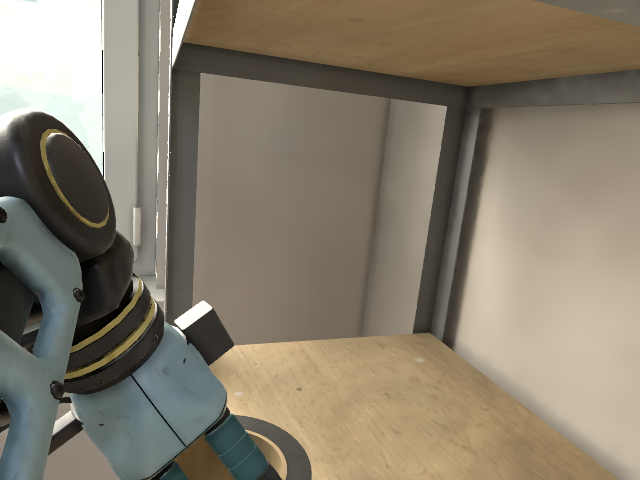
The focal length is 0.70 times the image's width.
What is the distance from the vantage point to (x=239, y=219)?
3.129 feet

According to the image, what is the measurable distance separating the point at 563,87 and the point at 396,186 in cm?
44.9

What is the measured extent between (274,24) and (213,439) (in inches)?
14.05

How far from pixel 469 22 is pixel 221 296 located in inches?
30.13

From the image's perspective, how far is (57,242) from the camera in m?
0.168

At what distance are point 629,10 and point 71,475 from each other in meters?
1.179

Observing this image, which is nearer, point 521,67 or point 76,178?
point 76,178

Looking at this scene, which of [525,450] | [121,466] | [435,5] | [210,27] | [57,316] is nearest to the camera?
[57,316]

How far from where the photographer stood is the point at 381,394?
0.592m

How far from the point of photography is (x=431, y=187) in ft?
2.790

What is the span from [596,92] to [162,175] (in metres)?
0.720

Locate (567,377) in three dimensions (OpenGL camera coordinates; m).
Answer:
(0.308, -0.171, -0.567)

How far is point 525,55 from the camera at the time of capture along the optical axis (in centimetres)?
45.1

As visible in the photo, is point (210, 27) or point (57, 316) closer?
point (57, 316)

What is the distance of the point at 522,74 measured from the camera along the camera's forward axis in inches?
21.97

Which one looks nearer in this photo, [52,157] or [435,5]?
[52,157]

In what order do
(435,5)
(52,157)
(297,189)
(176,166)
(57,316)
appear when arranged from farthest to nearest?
(297,189) > (176,166) > (435,5) > (52,157) > (57,316)

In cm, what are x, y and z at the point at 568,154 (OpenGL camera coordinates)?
(31.1, 10.7, -57.0)

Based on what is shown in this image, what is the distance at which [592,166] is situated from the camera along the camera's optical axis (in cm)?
53.9

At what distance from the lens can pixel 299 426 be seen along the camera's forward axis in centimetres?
51.1

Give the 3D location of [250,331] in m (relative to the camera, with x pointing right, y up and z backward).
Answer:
(-0.156, -0.205, -1.024)

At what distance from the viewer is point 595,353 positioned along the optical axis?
1.744 feet

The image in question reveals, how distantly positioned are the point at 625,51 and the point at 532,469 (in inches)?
16.34
